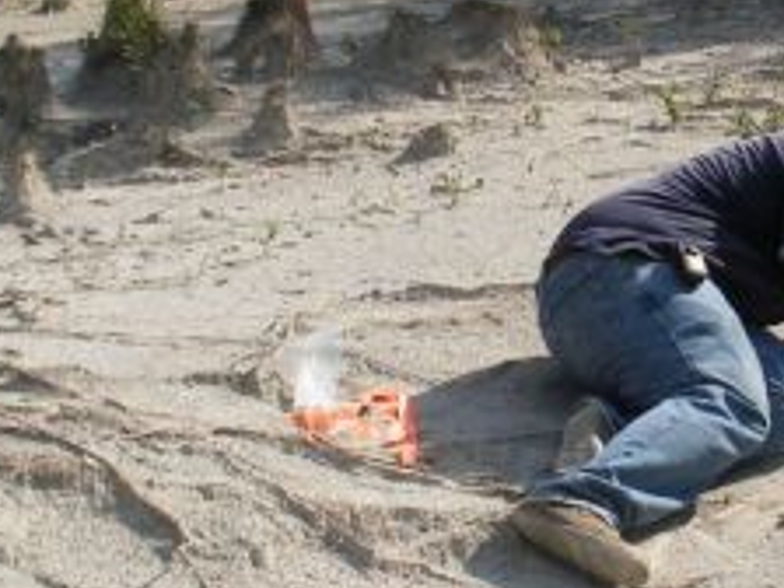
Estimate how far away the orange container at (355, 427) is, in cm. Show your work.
Opposite edges: (290, 412), (420, 452)
Actual size: about 29.7 cm
Size in the image = sqrt((420 - 290)^2 + (452 - 412)^2) = 136 px
Focal length: about 2270 px
Distance from the camera = focal length * actual size / size in the image = 2270 * 29.7 / 136 = 495.7 cm
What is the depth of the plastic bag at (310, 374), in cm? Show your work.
Opposite edges: (314, 330), (314, 408)
Actual size: about 18.0 cm
Size in the image = 408 - 330 = 78 px
Distance from the camera = focal length * actual size / size in the image = 2270 * 18.0 / 78 = 523.8 cm
